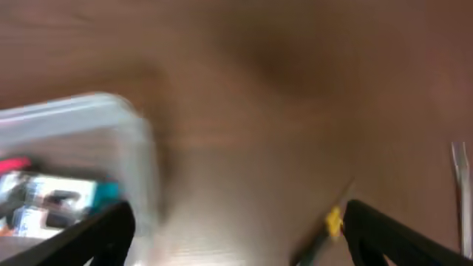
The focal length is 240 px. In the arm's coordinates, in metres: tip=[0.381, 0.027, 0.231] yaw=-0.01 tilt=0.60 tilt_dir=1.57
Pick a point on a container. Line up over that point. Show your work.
Container: at (84, 131)
Where the gripper would land: (236, 186)
Gap right in the picture ~ -0.218 m
Gap up in the picture ~ 0.074 m
Picture right, in the arm's axes = (cos(yaw), sin(yaw)) = (cos(-0.01), sin(-0.01)) = (1.000, -0.010)
Picture up, in the arm's axes = (-sin(yaw), cos(yaw)) = (0.010, 1.000)
Move = gap right * picture right + gap up * picture up = -0.218 * (1.000, -0.010) + 0.074 * (0.010, 1.000) = (-0.217, 0.076) m
New position = tip + move = (0.381, 0.027) + (-0.217, 0.076) = (0.164, 0.103) m
Length of the move = sqrt((-0.217)**2 + 0.076**2) = 0.230 m
Lined up before the move (within 0.02 m)? 0.230 >= 0.02, so no
